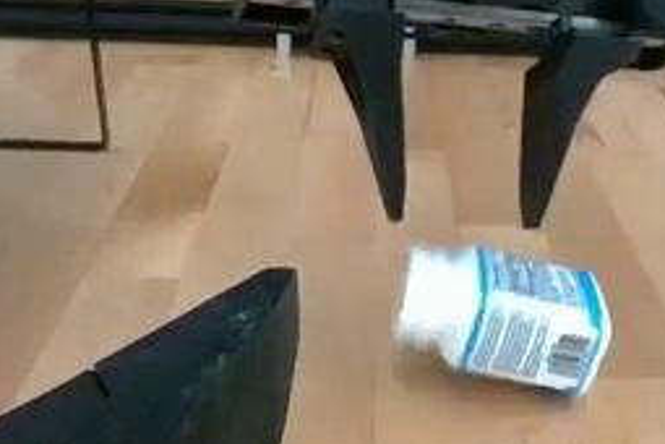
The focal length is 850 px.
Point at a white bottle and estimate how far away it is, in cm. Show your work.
Pixel: (509, 312)
Endpoints: (405, 295), (609, 338)
Size in pixels = sqrt((609 - 405)^2 + (338 - 295)^2) = 208 px
Physical size: about 8.2 cm
Depth = focal length * physical size / size in pixels = 850 * 8.2 / 208 = 33.5 cm
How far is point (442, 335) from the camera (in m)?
0.33
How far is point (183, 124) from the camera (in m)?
0.55
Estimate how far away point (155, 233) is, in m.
0.43
